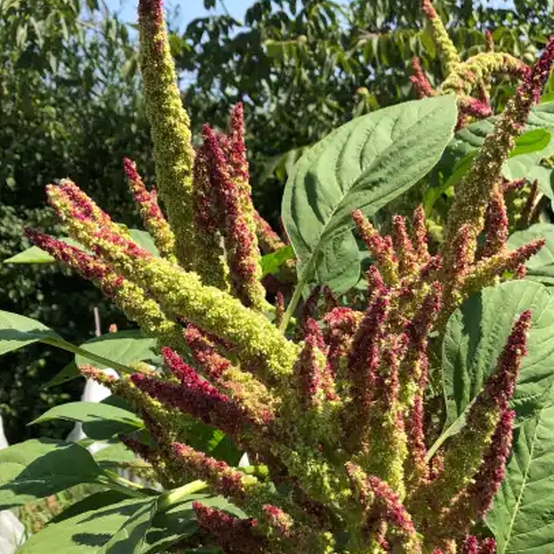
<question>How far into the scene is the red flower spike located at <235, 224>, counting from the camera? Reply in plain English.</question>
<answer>Somewhere near 21.3 inches.</answer>
